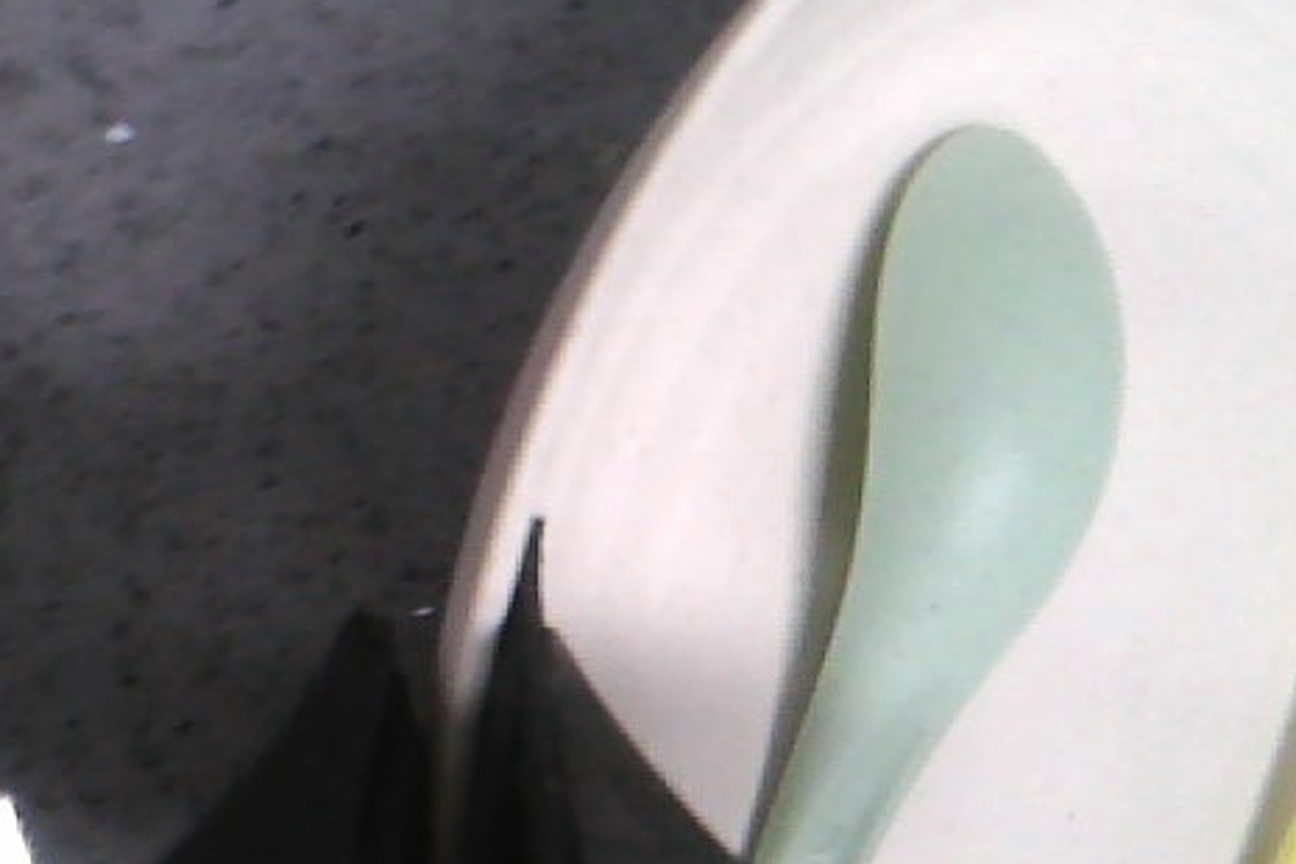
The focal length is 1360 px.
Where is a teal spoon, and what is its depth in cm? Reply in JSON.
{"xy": [999, 349], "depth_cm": 17.3}
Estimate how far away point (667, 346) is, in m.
0.148
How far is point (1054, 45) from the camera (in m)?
0.169
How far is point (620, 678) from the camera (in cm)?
15.1
